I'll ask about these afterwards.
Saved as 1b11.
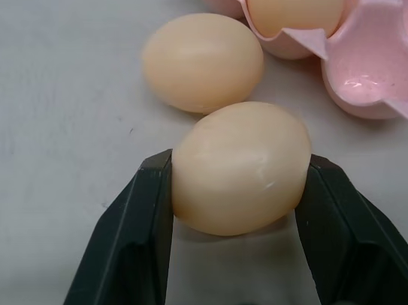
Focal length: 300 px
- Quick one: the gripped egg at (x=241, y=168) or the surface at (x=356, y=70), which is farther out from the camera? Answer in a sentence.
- The surface at (x=356, y=70) is the more distant one.
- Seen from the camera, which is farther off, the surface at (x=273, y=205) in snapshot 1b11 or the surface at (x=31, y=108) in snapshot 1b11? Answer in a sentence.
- The surface at (x=31, y=108) in snapshot 1b11 is the more distant one.
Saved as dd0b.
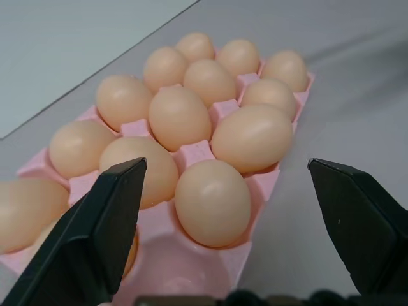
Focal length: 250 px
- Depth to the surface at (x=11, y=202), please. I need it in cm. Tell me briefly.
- Depth: 11.7 cm.
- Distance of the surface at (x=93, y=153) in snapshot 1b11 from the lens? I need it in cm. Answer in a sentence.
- That's 11.8 cm.
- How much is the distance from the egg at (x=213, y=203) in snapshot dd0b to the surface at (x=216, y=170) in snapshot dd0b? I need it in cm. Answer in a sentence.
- I get 1.7 cm.
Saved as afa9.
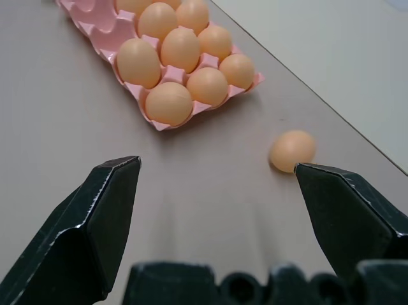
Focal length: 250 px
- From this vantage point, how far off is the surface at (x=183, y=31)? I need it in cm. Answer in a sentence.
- It's about 25.4 cm away.
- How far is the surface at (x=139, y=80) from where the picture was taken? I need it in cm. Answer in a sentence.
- That's 23.1 cm.
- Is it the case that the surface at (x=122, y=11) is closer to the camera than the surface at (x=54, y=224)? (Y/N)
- N
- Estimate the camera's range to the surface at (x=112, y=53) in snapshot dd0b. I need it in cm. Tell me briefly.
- Looks like 29.9 cm.
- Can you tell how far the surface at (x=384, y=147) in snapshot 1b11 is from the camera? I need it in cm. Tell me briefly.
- 11.7 cm.
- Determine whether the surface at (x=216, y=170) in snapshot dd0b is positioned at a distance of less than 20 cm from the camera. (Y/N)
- Y
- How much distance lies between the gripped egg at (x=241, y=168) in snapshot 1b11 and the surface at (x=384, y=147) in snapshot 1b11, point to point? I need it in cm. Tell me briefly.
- Somewhere around 7.3 cm.
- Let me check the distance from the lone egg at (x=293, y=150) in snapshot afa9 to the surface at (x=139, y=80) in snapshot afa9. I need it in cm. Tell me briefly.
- Straight line: 15.4 cm.
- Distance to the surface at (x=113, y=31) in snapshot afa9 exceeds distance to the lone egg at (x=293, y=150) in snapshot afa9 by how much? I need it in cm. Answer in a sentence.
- The surface at (x=113, y=31) in snapshot afa9 sits 4.2 cm further back.
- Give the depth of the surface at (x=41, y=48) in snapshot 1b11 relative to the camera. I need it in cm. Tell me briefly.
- Close to 15.5 cm.
